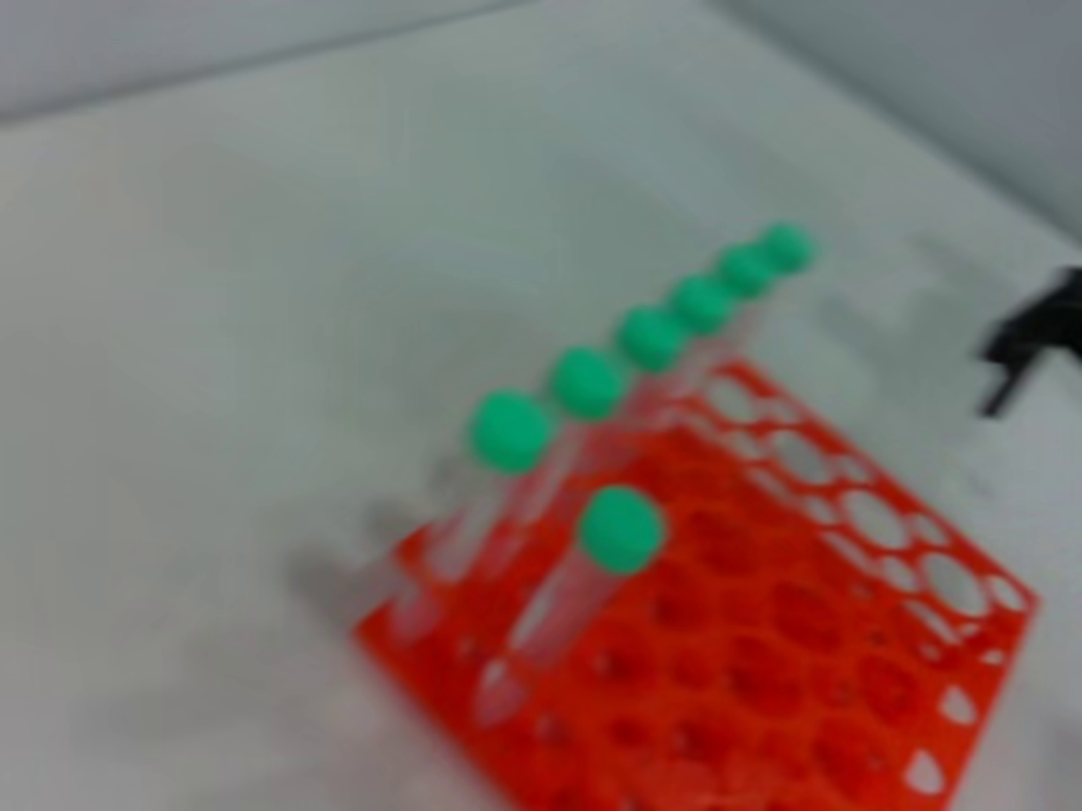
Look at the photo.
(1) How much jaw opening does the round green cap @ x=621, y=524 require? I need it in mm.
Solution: Maybe 21 mm.
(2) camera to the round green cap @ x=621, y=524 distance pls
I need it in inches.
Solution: 10.1 in, roughly.
